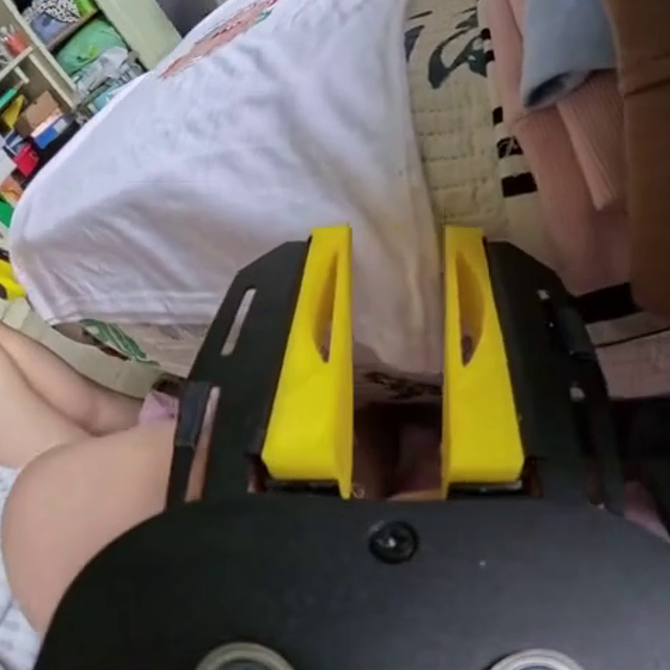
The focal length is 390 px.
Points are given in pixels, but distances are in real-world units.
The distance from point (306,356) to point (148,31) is 299.2 centimeters.
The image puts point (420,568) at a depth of 4.9 centimeters.
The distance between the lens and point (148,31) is 197.5 centimeters.
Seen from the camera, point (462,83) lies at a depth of 16.5 centimeters.
